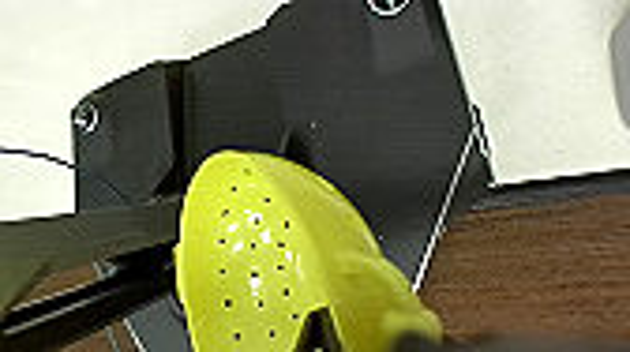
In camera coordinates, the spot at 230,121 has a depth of 53.8 cm.
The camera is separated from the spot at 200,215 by 21.1 cm.
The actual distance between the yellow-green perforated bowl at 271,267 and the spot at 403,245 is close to 22.1 cm.
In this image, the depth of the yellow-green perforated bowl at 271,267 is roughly 20.7 cm.
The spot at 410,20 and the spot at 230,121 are 29.8 cm apart.
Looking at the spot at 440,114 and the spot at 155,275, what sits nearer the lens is the spot at 155,275.
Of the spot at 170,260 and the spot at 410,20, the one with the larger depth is the spot at 410,20.
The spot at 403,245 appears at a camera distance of 38.6 cm.
